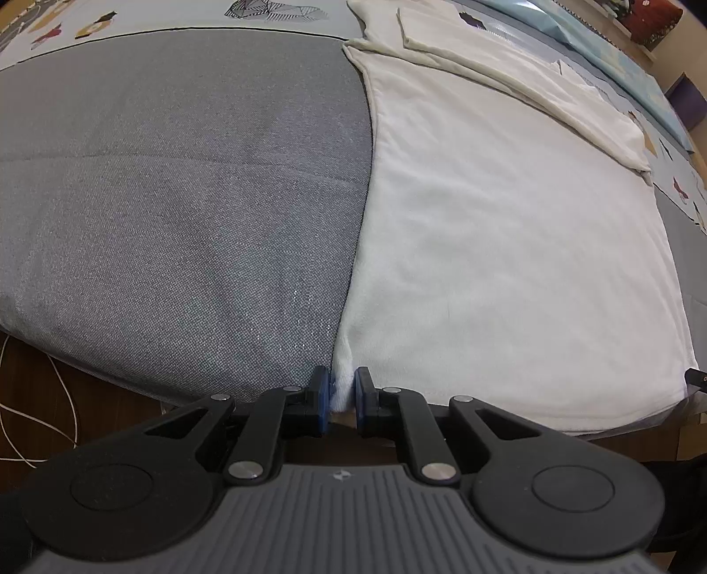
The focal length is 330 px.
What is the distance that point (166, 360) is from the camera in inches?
6.22

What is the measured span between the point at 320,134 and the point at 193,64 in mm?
159

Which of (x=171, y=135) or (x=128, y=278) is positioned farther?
(x=171, y=135)

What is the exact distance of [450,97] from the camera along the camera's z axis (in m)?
0.271

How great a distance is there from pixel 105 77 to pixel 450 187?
353 millimetres

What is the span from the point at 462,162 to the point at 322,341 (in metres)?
0.186

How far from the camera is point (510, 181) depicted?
9.79 inches

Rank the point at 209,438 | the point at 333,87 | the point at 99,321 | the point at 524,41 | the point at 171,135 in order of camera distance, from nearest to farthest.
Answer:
the point at 209,438, the point at 99,321, the point at 171,135, the point at 333,87, the point at 524,41

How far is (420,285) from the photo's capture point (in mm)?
197

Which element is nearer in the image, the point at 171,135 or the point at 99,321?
the point at 99,321

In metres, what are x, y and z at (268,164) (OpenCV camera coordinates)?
(-0.052, -0.090, 0.208)

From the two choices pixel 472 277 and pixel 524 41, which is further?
pixel 524 41

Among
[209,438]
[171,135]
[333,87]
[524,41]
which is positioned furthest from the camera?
[524,41]

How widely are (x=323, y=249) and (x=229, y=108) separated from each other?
146 millimetres

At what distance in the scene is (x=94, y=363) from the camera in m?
0.149

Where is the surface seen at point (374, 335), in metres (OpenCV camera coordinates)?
(0.016, 0.022, 0.180)

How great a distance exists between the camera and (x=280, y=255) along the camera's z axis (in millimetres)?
189

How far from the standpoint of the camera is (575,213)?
0.833 ft

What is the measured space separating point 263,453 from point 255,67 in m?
0.305

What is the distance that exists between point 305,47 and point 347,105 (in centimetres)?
10.3

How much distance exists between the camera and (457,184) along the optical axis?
0.766 ft

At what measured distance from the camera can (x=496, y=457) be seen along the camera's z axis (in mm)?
61

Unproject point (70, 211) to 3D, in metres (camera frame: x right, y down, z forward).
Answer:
(-0.197, -0.061, 0.168)
